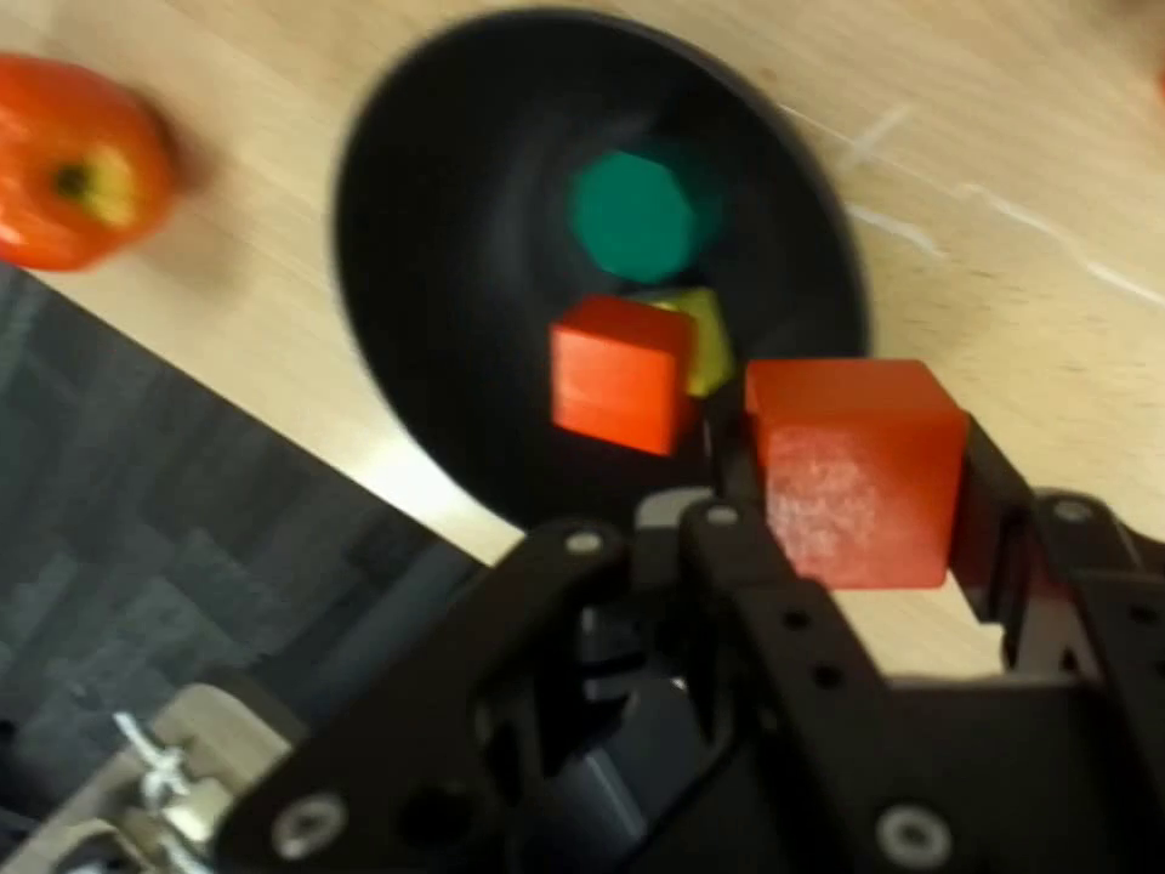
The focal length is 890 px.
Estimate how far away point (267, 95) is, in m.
0.33
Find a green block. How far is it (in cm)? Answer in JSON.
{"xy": [634, 215], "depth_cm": 26.6}
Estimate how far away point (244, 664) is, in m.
2.21
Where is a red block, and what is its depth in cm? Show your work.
Pixel: (620, 375)
Edge pixels: (601, 440), (637, 303)
Size in pixels = √((637 - 601)² + (440 - 303)²) = 142 px
Actual size ≈ 4.4 cm
Depth = focal length × actual size / size in pixels = 890 × 4.4 / 142 = 27.6 cm
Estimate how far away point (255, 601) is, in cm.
205.9
